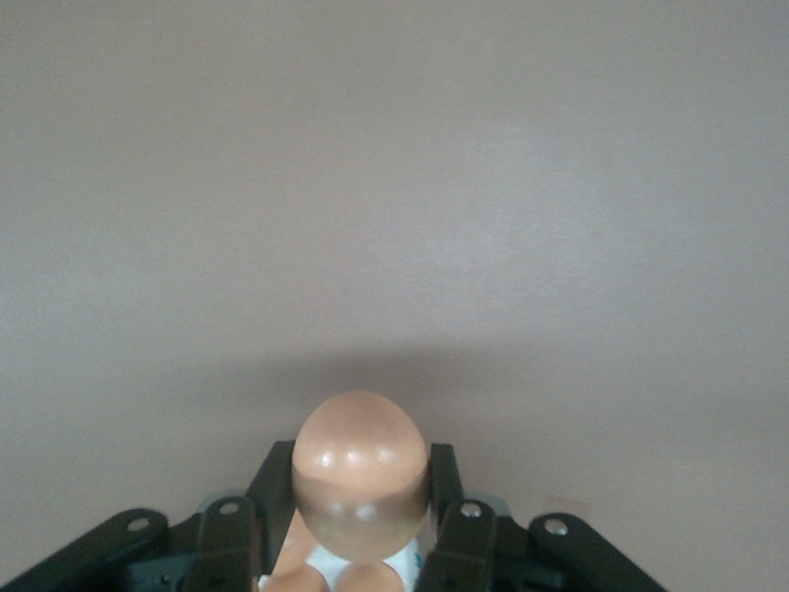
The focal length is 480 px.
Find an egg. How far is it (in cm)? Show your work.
Pixel: (360, 453)
Endpoints: (357, 391), (363, 562)
Span in the image = √((363 − 357)² + (562 − 391)²) = 171 px
Real span ≈ 4.9 cm
Depth = focal length × real span ÷ span in the image = 480 × 4.9 ÷ 171 = 13.8 cm
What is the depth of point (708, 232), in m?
0.29
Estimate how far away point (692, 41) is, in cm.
29.6
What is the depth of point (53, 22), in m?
0.34
